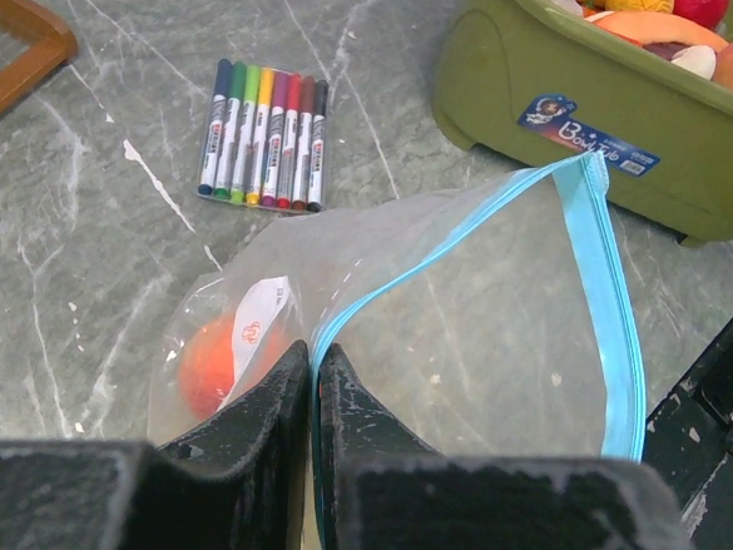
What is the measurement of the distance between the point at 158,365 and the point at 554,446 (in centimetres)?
29.8

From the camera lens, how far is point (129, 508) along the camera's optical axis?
3.0 cm

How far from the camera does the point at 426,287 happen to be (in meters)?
0.446

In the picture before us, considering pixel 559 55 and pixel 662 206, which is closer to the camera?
pixel 559 55

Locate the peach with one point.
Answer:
(207, 363)

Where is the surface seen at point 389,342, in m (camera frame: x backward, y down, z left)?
(-0.414, 0.052, -0.017)

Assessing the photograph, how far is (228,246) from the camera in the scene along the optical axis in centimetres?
41.0

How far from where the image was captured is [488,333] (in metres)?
0.444

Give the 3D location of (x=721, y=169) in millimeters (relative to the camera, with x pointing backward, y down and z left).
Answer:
(-450, -85, -286)

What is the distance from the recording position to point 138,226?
394mm

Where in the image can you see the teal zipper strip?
[598, 285]

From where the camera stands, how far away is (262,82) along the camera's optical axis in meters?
0.473

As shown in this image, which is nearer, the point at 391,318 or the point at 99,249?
the point at 99,249

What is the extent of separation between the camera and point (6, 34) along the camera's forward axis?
430 millimetres

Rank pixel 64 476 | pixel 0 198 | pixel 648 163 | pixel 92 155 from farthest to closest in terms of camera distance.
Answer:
pixel 648 163 → pixel 92 155 → pixel 0 198 → pixel 64 476

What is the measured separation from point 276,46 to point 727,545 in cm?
56.5

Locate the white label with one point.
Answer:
[257, 325]

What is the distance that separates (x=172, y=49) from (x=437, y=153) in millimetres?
259

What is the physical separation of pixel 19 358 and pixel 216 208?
6.81 inches

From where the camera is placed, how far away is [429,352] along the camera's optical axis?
0.420m
